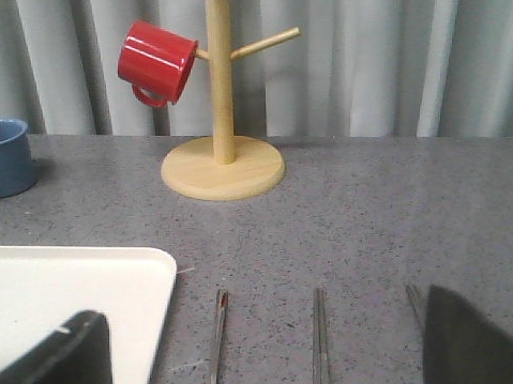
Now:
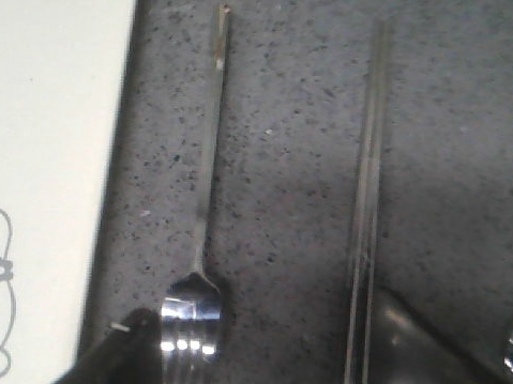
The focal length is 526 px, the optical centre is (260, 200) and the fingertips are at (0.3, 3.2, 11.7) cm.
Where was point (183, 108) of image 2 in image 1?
[199, 341]
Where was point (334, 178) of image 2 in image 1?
[298, 369]
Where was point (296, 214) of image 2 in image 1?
out of view
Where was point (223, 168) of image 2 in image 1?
[224, 371]
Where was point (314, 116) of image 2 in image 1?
[281, 337]
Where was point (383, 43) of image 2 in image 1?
[320, 299]
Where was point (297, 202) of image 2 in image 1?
out of view
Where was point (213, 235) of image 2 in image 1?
out of view
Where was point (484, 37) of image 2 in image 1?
[381, 292]
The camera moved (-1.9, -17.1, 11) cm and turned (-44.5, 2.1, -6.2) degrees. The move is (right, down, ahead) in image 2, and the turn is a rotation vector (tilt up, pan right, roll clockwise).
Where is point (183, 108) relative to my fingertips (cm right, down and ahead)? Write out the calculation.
Same point in image 1: (199, 341)
Lens distortion: small
With the camera's turn undone = (199, 341) rotated by (44.5, -2.1, 6.2) degrees = (179, -108)
Parallax in y = -108 − 108 = -216 px
Pixels from centre = -108 − 200 = -308 px
Depth = (focal length × move down − pixels from centre × move ahead) / parallax = (526 × (-17.1) − (-308) × 11) / (-216) = (-8994.6 − (-3388)) / (-216) = -5606.6 / (-216) = 26.0 cm
Right of the camera = (x − centre x) × depth / focal length = (183 − 260) × 26.0 / 526 = -3.8 cm
Down from the camera = (y − centre y) × depth / focal length = (108 − 200) × 26.0 / 526 = -4.5 cm
From the fingertips = (right, down, depth) − fingertips = (-3.8, -4.5, 26.0) − (0.3, 3.2, 11.7) = (-4.1, -7.7, 14.3) cm
If I closed now, would that point be between the fingertips? no
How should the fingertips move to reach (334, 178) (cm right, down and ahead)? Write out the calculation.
Same point in image 1: (298, 369)
Lens distortion: small
With the camera's turn undone = (298, 369) rotated by (44.5, -2.1, 6.2) degrees = (284, -61)
Parallax in y = -61 − 178 = -239 px
Pixels from centre = -61 − 200 = -261 px
Depth = (focal length × move down − pixels from centre × move ahead) / parallax = (526 × (-17.1) − (-261) × 11) / (-239) = (-8994.6 − (-2871)) / (-239) = -6123.6 / (-239) = 25.6 cm
Right of the camera = (x − centre x) × depth / focal length = (334 − 260) × 25.6 / 526 = 3.6 cm
Down from the camera = (y − centre y) × depth / focal length = (178 − 200) × 25.6 / 526 = -1.1 cm
From the fingertips = (right, down, depth) − fingertips = (3.6, -1.1, 25.6) − (0.3, 3.2, 11.7) = (3.3, -4.3, 13.9) cm
If I closed now, would that point be between the fingertips? no
